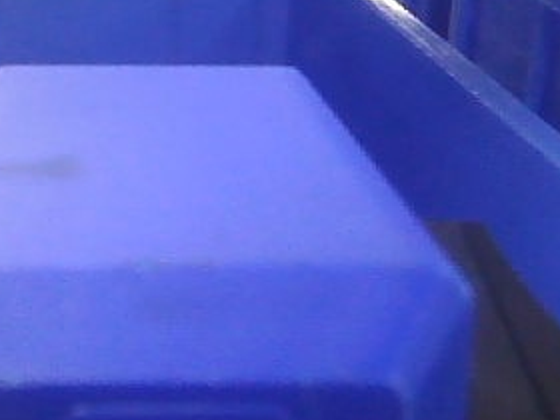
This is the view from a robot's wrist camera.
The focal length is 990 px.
lens-to-point at (199, 31) distance	0.773 m
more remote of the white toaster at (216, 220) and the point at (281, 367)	no white toaster visible
nearest pick (the blue bin at (541, 229), the point at (453, 179))	the blue bin at (541, 229)
